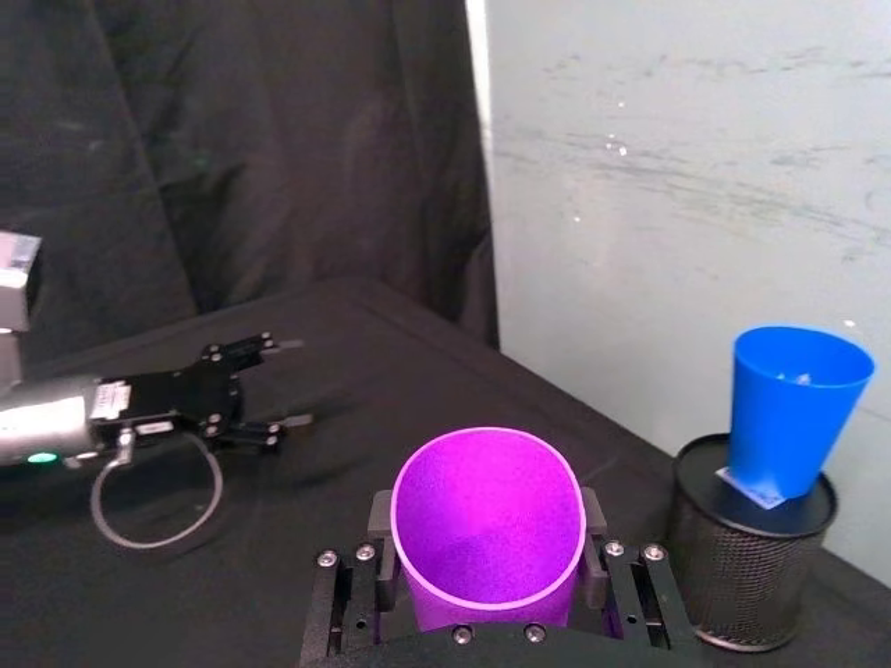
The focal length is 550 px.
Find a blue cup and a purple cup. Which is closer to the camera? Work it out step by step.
Blue cup: at (777, 432), depth ≈ 27.8 cm
Purple cup: at (487, 511), depth ≈ 16.8 cm
Compare the depths: 16.8 < 27.8
Answer: purple cup
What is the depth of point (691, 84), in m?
0.62
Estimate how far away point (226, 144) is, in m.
0.74
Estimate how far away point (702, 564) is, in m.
0.31
